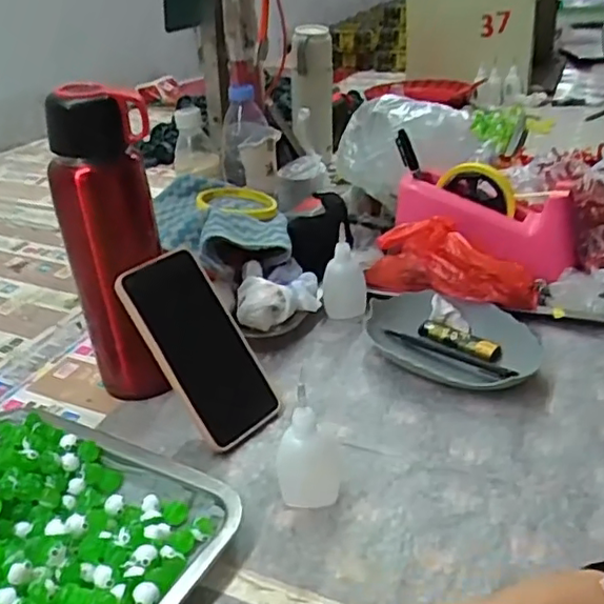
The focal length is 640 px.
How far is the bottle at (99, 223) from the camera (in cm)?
54.8
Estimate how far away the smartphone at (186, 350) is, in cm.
53.8
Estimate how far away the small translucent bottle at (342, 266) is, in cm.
68.1
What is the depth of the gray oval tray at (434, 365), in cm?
61.0
